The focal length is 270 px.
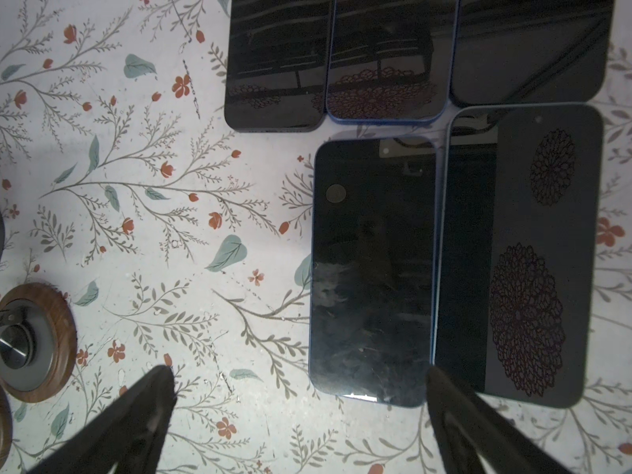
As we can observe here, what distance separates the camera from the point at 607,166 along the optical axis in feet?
0.501

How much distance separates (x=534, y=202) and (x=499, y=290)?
0.048 meters

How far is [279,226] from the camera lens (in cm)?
18.3

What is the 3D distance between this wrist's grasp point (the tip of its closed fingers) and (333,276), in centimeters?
7.9

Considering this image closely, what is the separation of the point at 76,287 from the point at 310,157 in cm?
22.3

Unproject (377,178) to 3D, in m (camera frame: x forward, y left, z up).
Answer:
(0.163, -0.037, 0.034)

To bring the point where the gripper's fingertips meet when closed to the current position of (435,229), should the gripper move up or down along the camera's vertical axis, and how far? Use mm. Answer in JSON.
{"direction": "up", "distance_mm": 53}

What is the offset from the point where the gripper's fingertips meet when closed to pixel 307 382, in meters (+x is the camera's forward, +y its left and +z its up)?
(0.083, 0.001, -0.042)

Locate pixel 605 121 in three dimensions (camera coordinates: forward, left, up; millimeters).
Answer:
(152, -157, 59)

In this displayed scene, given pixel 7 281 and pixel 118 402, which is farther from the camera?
pixel 7 281

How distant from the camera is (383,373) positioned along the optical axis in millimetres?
164

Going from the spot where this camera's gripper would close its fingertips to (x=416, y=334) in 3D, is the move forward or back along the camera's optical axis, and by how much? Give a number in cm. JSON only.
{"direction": "forward", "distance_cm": 6.4}

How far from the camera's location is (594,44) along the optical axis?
14.6 cm

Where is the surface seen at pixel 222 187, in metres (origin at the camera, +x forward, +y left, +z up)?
(0.190, 0.069, 0.034)

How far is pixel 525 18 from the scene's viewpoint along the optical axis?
5.95 inches

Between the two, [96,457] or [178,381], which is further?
[178,381]

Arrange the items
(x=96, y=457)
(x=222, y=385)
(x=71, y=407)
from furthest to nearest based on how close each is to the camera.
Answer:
(x=71, y=407)
(x=222, y=385)
(x=96, y=457)

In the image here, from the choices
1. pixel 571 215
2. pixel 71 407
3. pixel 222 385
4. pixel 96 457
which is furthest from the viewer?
pixel 71 407

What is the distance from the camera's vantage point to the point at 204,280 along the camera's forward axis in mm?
192

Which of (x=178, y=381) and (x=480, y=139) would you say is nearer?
(x=480, y=139)

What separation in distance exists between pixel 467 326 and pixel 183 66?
0.845ft

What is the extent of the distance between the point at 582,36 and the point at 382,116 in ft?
0.346

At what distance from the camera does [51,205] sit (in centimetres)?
22.0

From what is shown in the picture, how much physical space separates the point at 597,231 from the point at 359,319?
13.5 centimetres

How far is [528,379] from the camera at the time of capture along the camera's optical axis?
15.1 cm

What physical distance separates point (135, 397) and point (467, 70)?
209 millimetres

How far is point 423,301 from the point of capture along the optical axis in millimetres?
159
